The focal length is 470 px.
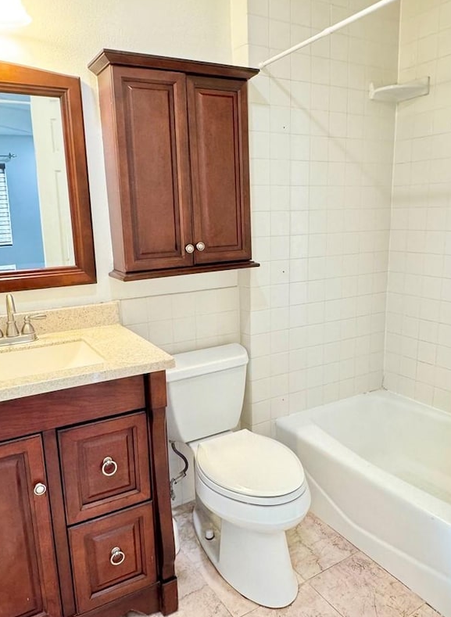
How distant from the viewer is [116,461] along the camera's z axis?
1.41 metres

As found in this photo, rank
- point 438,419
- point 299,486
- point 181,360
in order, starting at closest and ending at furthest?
point 299,486
point 181,360
point 438,419

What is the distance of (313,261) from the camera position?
2218 millimetres

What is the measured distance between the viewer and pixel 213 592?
5.48ft

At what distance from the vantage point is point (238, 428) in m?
2.21

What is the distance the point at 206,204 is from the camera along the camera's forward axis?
5.74 ft

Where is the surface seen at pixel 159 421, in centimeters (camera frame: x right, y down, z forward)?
(-21, 35, 144)

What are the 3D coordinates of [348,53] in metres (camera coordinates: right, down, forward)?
(0.56, -1.16, 2.15)

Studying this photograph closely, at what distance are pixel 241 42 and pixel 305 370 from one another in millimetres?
1467

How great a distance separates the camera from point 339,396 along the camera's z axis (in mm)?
2450

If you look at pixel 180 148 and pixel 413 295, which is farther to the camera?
pixel 413 295

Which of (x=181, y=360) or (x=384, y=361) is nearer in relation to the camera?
(x=181, y=360)

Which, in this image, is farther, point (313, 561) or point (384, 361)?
point (384, 361)

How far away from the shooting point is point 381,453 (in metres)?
2.38

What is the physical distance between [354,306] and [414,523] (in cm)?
108

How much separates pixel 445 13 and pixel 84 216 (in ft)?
5.93

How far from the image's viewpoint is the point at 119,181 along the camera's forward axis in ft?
5.20

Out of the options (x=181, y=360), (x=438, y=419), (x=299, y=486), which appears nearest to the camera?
(x=299, y=486)

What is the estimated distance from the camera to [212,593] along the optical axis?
1667 millimetres

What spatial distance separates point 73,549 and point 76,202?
3.80 ft

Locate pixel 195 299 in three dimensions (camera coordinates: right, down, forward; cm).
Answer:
(-13, -4, 205)

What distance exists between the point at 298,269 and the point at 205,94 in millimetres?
872

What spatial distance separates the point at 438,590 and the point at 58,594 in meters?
1.24
